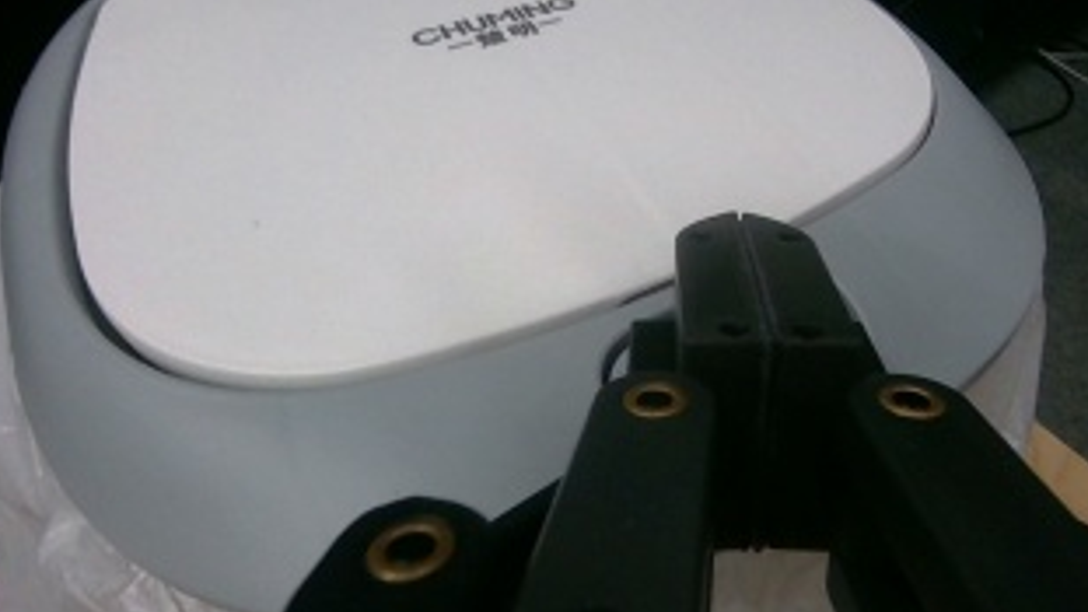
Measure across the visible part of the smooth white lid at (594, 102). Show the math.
Physical span: about 16.5 cm
Opposite edges: (74, 211), (906, 37)
Span in pixels = sqrt((906 - 74)^2 + (211 - 37)^2) = 850 px
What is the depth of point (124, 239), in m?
0.122
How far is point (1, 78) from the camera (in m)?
1.073
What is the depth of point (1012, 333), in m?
0.122
